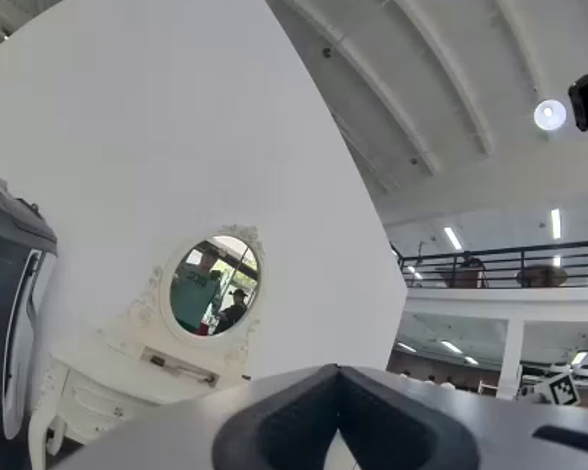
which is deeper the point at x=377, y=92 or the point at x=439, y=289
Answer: point at x=377, y=92
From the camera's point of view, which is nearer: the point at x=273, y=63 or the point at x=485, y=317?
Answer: point at x=273, y=63
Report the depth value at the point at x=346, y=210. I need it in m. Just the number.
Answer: 1.73
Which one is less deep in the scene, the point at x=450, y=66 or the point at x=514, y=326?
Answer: point at x=514, y=326
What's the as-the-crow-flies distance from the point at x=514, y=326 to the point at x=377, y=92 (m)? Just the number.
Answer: 5.20
